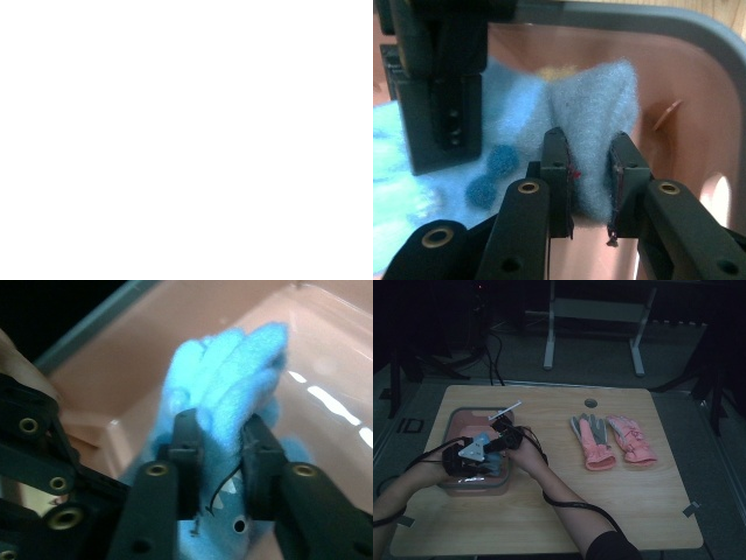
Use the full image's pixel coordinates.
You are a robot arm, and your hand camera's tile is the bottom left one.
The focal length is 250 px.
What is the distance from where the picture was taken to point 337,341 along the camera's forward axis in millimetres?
184

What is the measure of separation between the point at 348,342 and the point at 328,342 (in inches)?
0.51

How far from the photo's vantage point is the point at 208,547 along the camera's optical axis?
0.085 metres

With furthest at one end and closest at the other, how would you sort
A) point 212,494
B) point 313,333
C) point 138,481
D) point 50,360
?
point 313,333 > point 50,360 > point 212,494 > point 138,481

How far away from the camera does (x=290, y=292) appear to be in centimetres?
21.5

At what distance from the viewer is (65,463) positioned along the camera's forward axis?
0.075 meters

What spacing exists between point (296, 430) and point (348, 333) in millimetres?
84

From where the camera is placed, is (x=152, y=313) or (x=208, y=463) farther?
(x=152, y=313)

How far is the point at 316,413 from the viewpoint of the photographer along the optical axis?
0.562 ft

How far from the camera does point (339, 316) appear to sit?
0.190m

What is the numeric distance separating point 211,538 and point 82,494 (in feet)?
0.148

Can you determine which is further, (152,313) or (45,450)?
(152,313)

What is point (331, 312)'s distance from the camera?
0.194 metres

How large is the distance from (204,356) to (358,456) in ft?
0.387

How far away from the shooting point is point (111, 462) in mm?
219

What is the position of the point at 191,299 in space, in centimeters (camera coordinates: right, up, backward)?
(0.4, 9.1, -19.1)

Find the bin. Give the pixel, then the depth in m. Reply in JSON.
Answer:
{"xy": [353, 368], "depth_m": 0.173}

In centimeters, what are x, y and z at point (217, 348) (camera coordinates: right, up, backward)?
(1.3, 3.0, -10.6)
